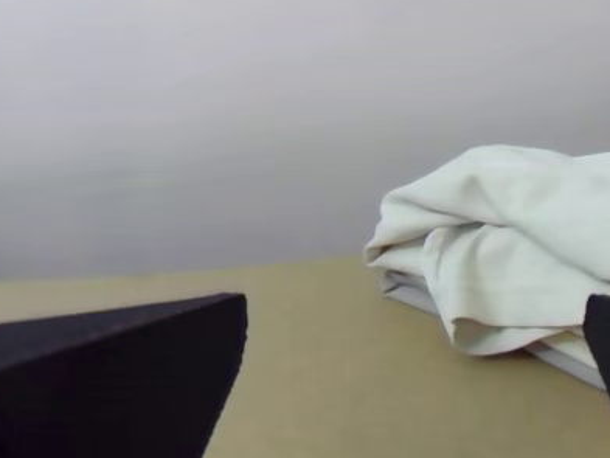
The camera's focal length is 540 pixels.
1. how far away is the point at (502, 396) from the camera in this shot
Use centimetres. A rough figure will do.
30
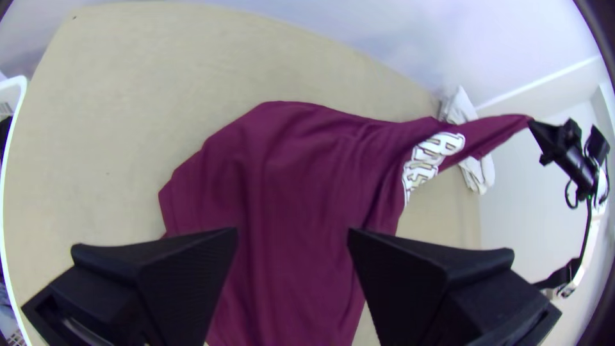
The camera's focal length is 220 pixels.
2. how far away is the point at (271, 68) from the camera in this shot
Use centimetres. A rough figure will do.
29
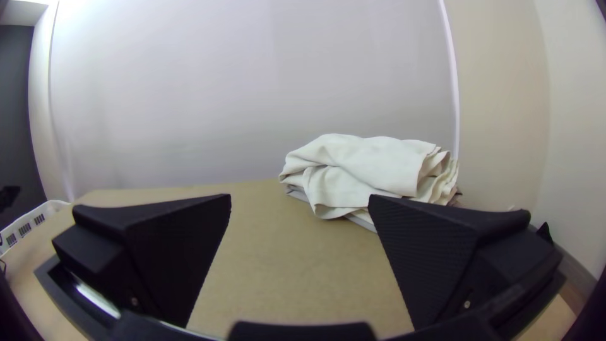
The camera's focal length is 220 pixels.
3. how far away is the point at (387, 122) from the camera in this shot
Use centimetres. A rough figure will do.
64
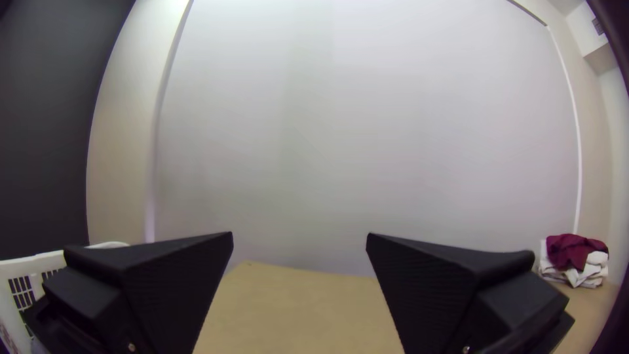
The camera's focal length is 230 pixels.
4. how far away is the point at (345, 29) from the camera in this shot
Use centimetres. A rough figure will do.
59
